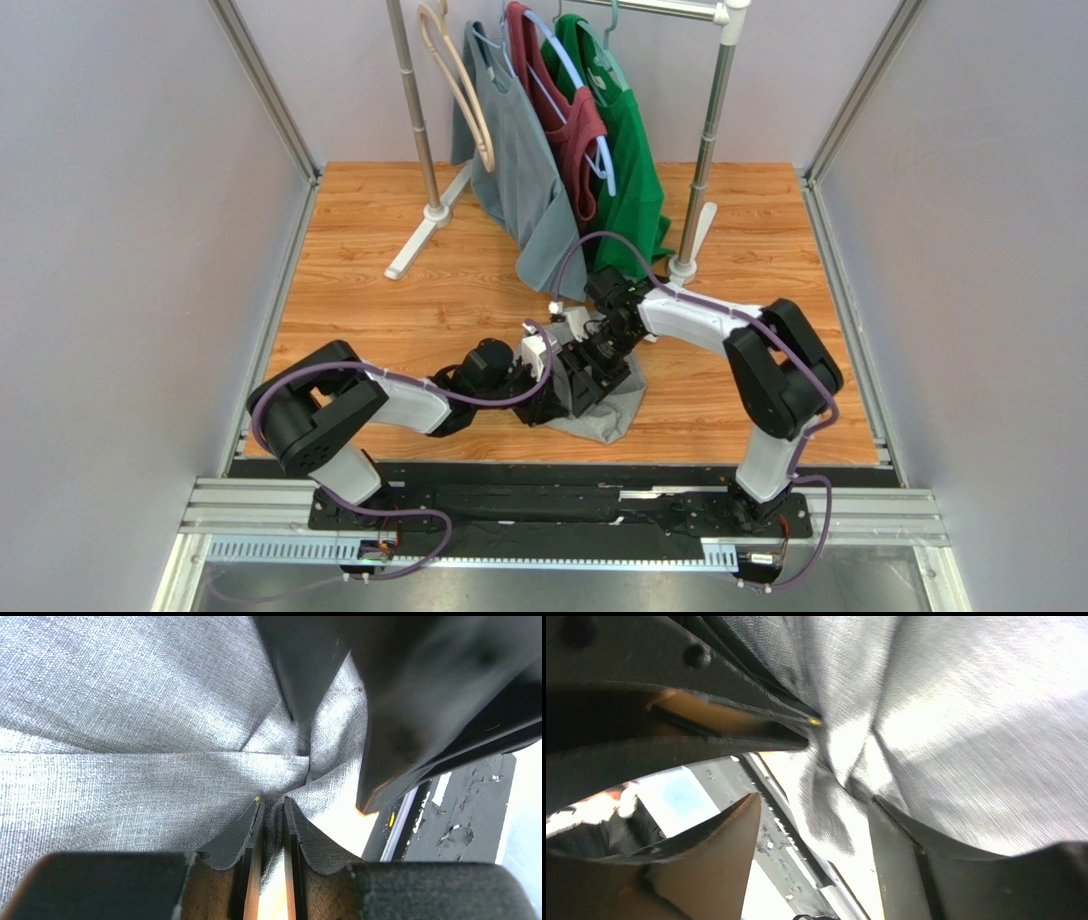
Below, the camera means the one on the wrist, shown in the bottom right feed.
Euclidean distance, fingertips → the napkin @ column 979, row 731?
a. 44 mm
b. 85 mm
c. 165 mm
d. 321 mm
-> b. 85 mm
